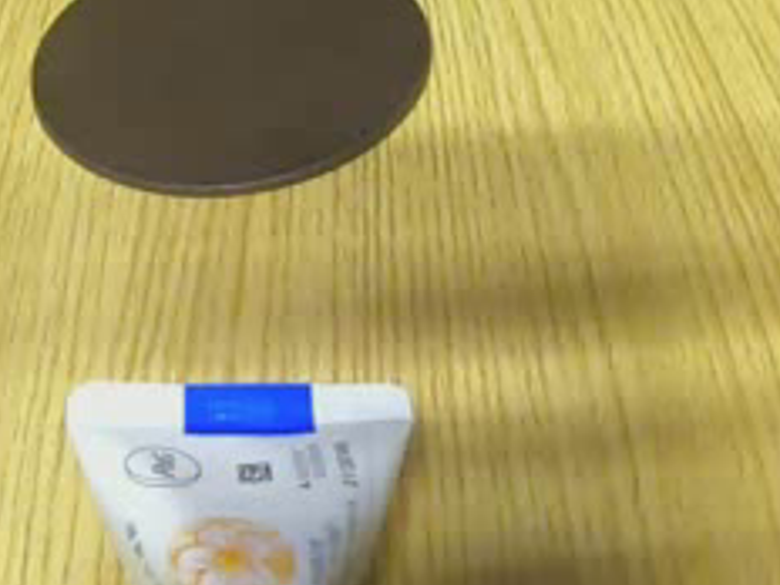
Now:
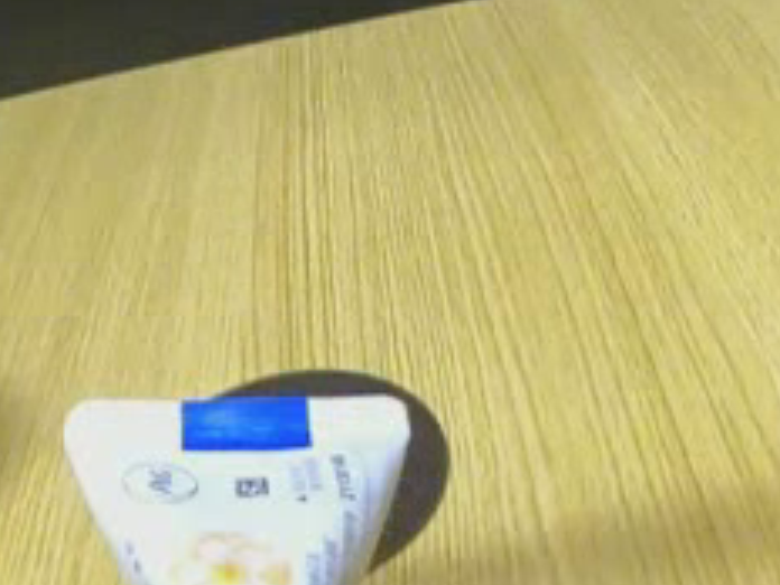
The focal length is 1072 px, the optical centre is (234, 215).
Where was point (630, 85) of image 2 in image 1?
out of view
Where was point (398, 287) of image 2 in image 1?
out of view
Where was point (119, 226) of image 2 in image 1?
out of view
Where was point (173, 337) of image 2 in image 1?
out of view
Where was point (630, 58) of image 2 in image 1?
out of view
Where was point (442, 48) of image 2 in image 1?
out of view
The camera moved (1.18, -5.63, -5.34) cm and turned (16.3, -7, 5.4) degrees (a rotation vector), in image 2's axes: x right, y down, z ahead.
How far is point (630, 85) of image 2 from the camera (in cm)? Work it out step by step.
Match in image 1: out of view, so can't triangulate
Depth: about 43.1 cm
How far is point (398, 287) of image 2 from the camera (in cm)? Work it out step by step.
Match in image 1: out of view, so can't triangulate
Depth: about 35.3 cm
